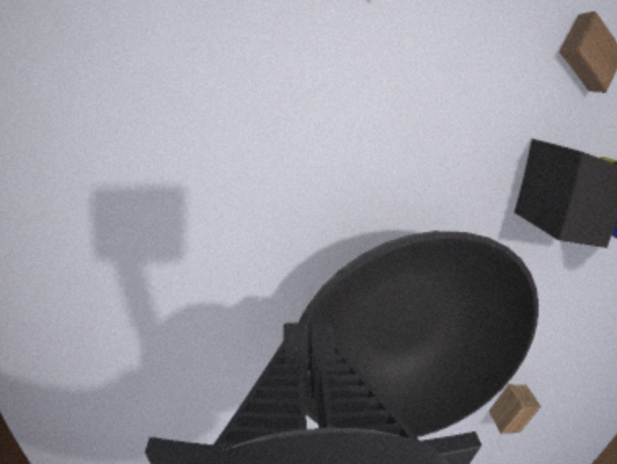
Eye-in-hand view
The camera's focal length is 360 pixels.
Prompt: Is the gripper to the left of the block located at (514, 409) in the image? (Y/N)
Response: Y

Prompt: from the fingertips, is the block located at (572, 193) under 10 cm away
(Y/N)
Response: N

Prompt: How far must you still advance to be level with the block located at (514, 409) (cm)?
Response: About 3.6 cm, forward only.

